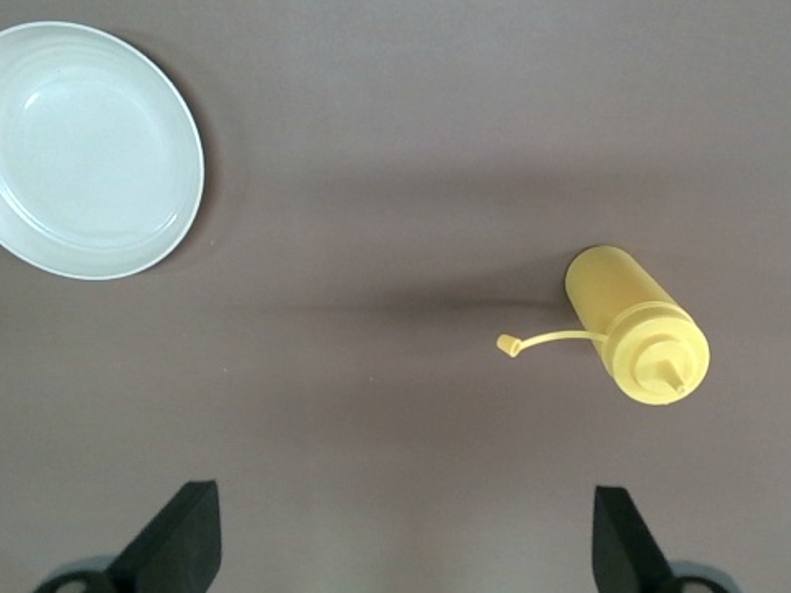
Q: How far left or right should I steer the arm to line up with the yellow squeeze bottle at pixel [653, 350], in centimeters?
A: From here, 13.4 cm right.
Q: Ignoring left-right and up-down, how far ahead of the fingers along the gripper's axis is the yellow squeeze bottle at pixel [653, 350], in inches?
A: 8.7 in from the fingertips.
